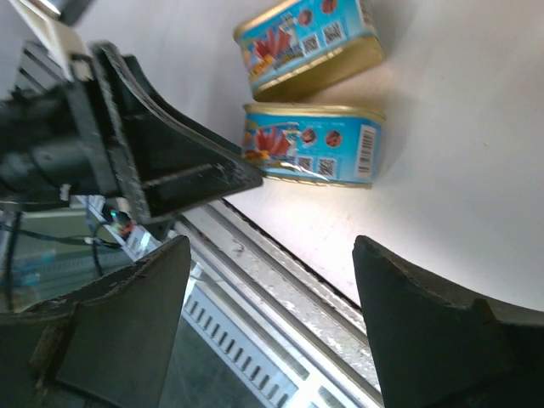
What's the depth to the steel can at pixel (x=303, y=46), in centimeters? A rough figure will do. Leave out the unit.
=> 22
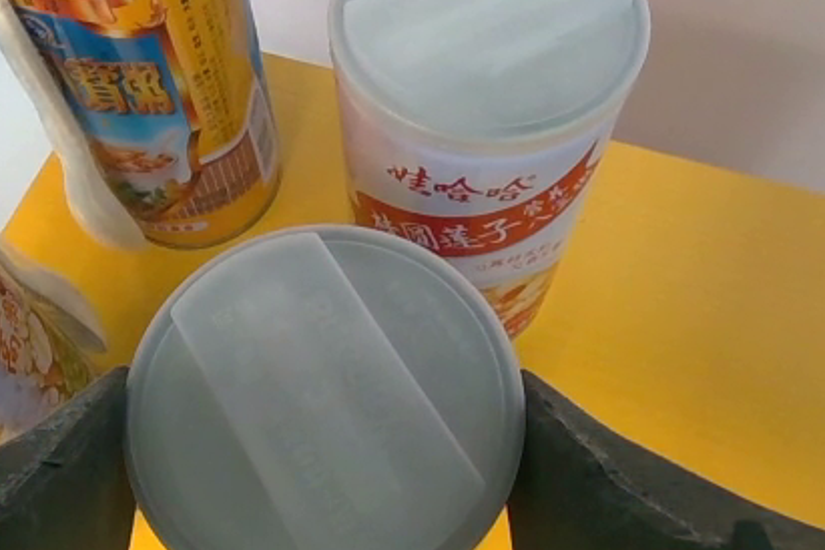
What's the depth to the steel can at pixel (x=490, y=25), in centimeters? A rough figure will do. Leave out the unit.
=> 16
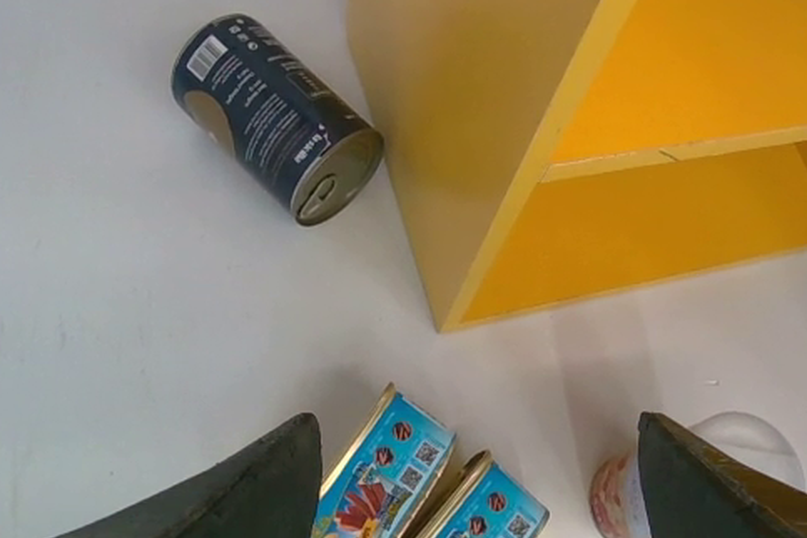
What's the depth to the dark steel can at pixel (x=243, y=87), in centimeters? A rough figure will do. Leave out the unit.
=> 37
